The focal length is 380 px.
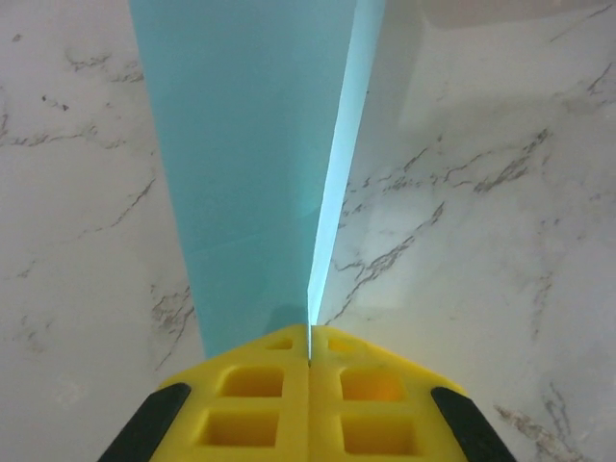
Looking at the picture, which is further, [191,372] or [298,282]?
[298,282]

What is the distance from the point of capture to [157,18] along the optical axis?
0.14m

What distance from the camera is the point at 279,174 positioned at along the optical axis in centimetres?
11.0

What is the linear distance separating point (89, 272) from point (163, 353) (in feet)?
0.11

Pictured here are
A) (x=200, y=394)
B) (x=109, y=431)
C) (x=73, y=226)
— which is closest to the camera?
(x=200, y=394)

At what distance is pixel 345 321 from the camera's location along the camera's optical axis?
0.324 feet

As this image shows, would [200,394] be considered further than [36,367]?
No

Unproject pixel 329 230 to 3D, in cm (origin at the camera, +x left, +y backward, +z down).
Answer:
(-0.6, -10.7, 0.0)

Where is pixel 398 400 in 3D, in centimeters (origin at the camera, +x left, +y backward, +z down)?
(-1.5, -6.3, 2.9)

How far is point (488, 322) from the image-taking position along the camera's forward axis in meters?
0.10

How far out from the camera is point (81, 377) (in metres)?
0.10

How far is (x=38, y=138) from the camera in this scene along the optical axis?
12.9 centimetres

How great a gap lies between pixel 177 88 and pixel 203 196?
4.4 cm

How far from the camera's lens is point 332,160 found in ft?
0.36

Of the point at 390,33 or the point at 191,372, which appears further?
the point at 390,33

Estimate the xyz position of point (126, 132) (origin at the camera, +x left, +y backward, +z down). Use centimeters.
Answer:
(6.1, -12.6, -3.3)

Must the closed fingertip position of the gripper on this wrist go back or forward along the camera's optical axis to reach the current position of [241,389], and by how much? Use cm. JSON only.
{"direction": "back", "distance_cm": 2.4}

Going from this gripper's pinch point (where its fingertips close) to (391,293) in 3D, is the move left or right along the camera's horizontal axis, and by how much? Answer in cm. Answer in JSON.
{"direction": "right", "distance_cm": 2.1}

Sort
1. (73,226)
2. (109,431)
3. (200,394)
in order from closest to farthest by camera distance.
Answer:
1. (200,394)
2. (109,431)
3. (73,226)

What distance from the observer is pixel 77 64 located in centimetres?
13.9

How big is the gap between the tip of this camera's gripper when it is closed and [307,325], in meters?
0.009

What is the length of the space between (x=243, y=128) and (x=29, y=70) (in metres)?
0.09

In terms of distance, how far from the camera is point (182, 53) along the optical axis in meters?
0.14

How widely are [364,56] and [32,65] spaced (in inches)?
4.89

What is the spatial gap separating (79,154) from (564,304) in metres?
0.15

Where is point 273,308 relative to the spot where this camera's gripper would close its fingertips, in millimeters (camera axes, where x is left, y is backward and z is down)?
(10, -3, -9)

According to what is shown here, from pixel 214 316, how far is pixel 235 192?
1.41 inches
